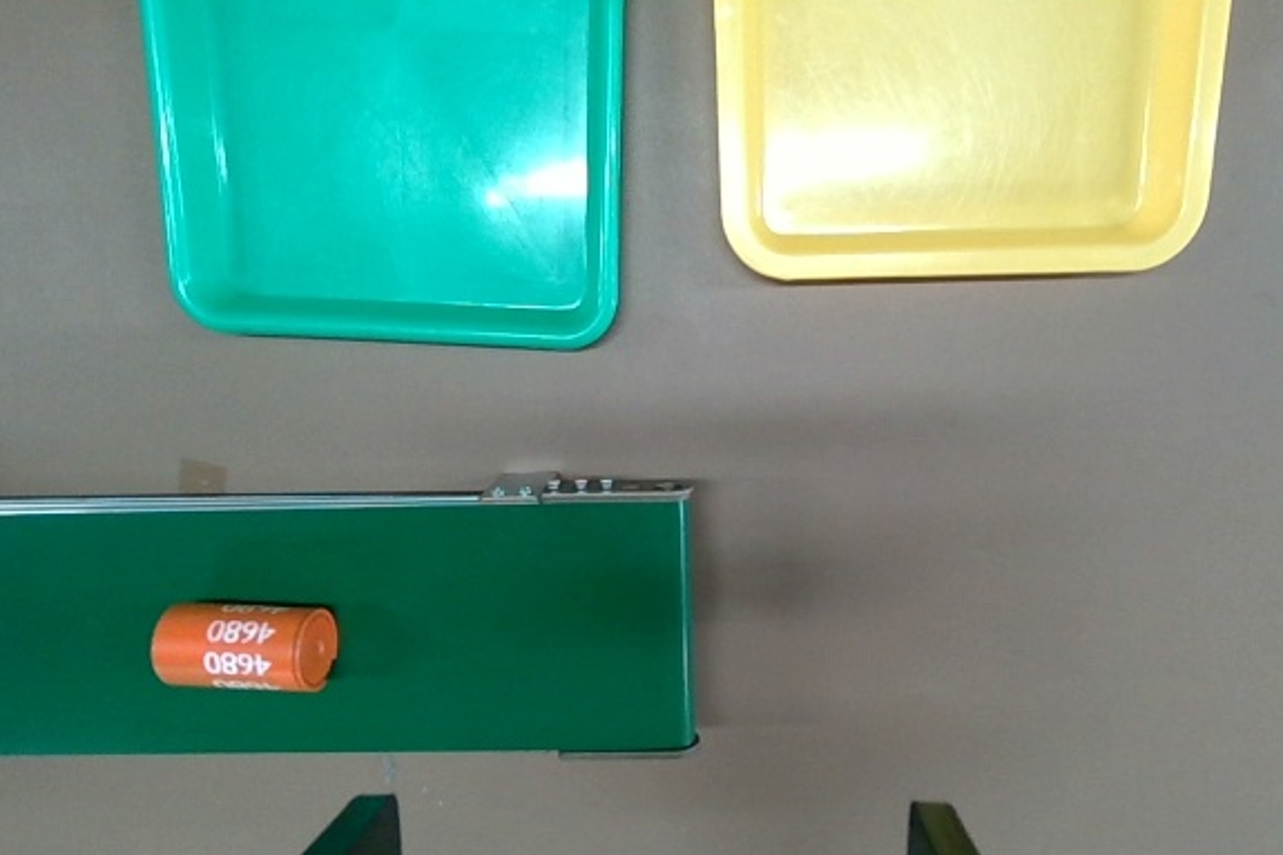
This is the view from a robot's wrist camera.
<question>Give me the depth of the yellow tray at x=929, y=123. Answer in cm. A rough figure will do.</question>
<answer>48 centimetres.</answer>
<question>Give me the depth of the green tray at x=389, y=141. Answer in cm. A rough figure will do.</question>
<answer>49 centimetres.</answer>
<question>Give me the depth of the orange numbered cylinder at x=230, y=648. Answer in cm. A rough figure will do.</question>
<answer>46 centimetres.</answer>
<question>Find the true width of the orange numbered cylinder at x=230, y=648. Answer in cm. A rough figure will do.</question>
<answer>5 centimetres.</answer>
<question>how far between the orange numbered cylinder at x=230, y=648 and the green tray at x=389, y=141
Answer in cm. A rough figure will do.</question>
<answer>29 centimetres.</answer>
